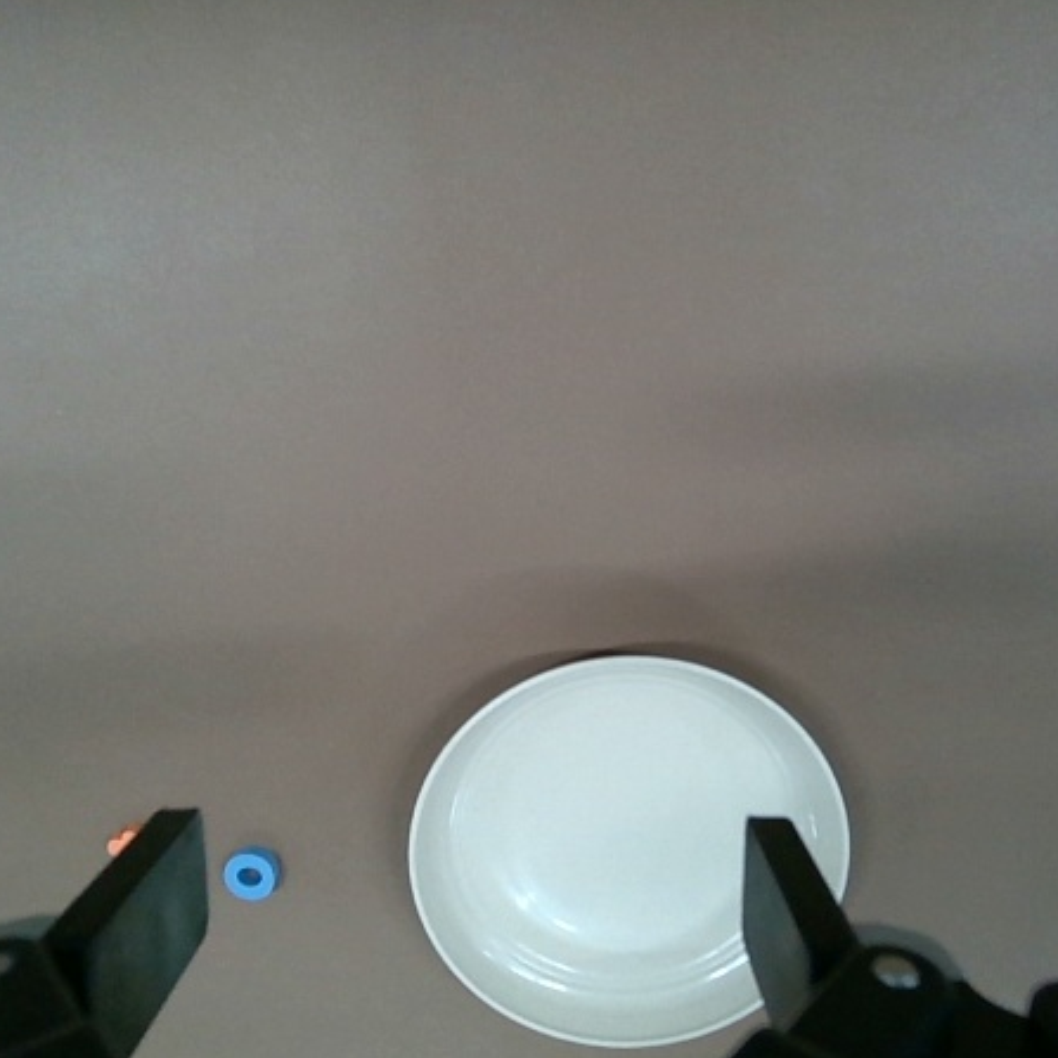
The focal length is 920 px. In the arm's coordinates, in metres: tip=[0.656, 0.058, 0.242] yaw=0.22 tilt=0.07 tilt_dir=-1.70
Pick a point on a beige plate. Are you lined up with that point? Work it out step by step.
Beige plate: pixel (630, 848)
Going straight down, the gripper lands at: (526, 537)
Error right in the image ≈ 0.046 m
Error up in the image ≈ -0.151 m
Image right, in the arm's axes = (cos(yaw), sin(yaw)) = (cos(0.22), sin(0.22)) = (0.976, 0.218)
Image up, in the arm's axes = (-sin(yaw), cos(yaw)) = (-0.218, 0.976)
Move = error right × image right + error up × image up = 0.046 × (0.976, 0.218) + (-0.151) × (-0.218, 0.976) = (0.078, -0.137) m
Target = tip + move = (0.656, 0.058) + (0.078, -0.137) = (0.734, -0.079) m
Length of the move = √(0.078² + (-0.137)²) = 0.158 m
Lined up (within 0.02 m)? 0.158 ≥ 0.02, so no
